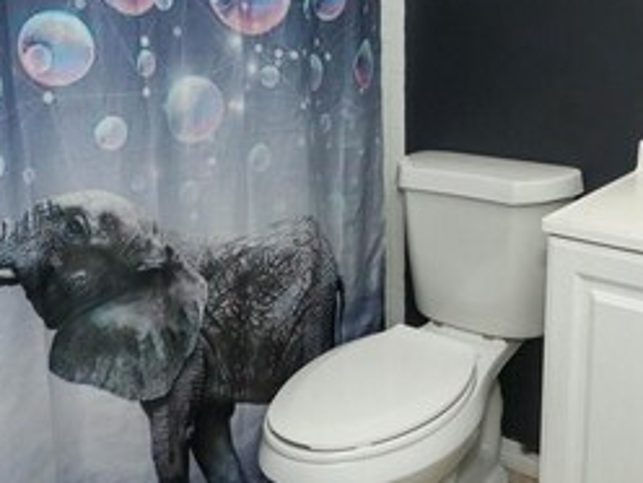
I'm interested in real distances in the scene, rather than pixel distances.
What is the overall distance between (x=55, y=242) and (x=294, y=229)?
53 centimetres

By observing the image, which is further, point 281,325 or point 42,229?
point 281,325

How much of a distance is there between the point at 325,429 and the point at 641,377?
22.2 inches

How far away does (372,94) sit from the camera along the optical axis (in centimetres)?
180

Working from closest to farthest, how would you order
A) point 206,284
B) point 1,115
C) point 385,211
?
1. point 1,115
2. point 206,284
3. point 385,211

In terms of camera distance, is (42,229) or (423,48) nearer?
(42,229)

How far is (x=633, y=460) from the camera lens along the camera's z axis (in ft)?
3.97

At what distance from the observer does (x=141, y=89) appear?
138 centimetres

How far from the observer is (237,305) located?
1651mm

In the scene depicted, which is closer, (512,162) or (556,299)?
(556,299)

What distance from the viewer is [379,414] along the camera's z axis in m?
1.40

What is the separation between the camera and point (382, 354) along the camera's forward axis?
5.29 feet

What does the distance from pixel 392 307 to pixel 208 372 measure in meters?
0.61

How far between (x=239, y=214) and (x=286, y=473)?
52 centimetres

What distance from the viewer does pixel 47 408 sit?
55.6 inches

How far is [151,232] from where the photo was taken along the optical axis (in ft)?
4.78

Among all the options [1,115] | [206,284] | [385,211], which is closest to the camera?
[1,115]

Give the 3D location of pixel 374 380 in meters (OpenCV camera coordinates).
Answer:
(0.12, 0.27, 1.51)

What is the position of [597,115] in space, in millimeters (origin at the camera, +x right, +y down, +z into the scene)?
(624, -281, 1547)

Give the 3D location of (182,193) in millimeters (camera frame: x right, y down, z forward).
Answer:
(-254, -101, 1487)

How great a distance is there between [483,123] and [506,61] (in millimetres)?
169

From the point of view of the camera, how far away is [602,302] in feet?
3.85

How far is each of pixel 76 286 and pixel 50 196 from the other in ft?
0.56
